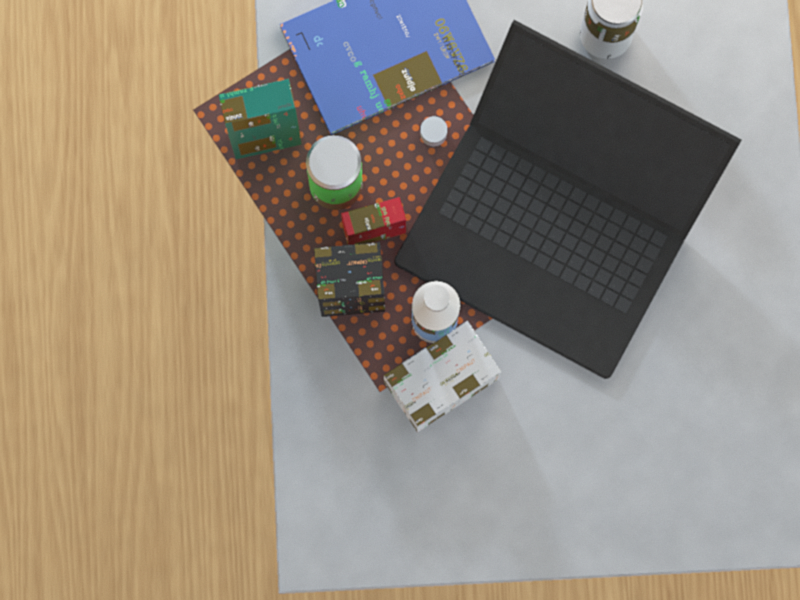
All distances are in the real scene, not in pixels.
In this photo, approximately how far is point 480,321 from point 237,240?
3.242 feet

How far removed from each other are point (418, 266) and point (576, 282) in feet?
0.65

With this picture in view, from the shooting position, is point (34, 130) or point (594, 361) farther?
point (34, 130)

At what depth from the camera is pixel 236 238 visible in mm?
3553

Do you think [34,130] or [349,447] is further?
[34,130]

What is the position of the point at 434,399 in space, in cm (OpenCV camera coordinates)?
(4.1, 11.9, 256.3)

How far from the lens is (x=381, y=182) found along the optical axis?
8.779 feet

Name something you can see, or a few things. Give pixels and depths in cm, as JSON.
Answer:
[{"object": "cylinder", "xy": [433, 131], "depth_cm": 266.7}, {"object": "laptop", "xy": [566, 200], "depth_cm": 266.0}]

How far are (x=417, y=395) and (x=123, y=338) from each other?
1072 millimetres

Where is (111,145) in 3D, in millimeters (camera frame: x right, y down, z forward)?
(-484, -259, 3581)

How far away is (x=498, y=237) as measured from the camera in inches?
104.35

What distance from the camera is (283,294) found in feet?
8.70

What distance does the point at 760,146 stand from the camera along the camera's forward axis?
2.69m

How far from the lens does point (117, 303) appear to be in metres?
3.53

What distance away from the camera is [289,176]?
2.68m

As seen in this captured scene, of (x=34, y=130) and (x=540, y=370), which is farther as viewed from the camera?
(x=34, y=130)

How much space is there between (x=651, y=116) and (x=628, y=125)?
37 millimetres

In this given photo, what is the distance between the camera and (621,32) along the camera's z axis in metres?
2.59
